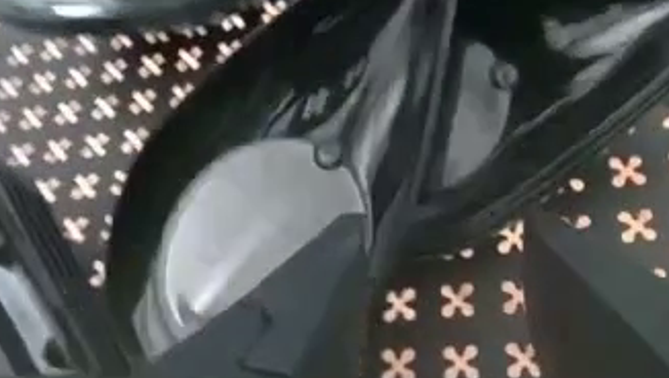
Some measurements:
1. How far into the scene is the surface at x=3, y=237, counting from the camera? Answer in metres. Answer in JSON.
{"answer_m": 0.145}
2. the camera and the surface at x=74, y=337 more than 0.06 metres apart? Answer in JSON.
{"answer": true}
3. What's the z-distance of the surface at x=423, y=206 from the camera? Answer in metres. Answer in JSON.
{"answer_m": 0.110}
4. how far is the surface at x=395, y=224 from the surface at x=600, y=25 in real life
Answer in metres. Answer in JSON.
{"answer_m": 0.048}
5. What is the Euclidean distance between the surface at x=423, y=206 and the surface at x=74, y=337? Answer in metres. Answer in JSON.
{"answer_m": 0.068}
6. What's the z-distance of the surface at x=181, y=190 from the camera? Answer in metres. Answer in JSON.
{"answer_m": 0.126}
